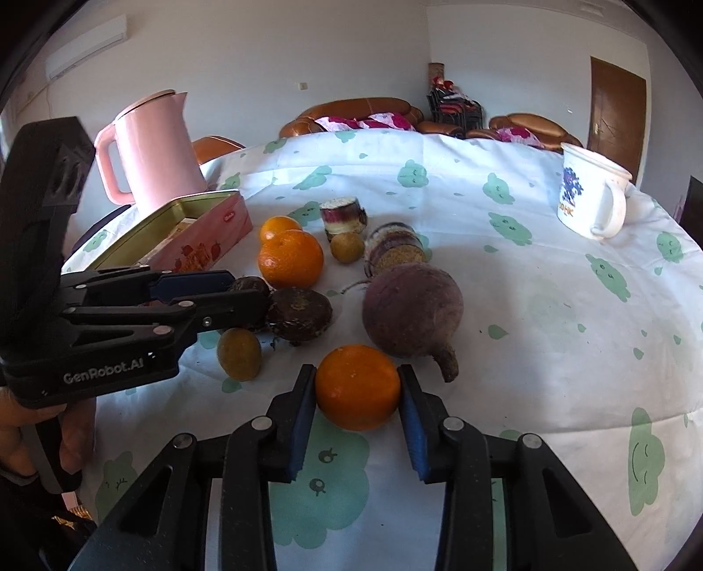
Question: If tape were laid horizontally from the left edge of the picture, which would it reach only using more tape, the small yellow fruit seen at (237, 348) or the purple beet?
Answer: The purple beet.

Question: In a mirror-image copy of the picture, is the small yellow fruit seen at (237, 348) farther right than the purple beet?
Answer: Yes.

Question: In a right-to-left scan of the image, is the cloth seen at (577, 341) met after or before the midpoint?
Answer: Before.

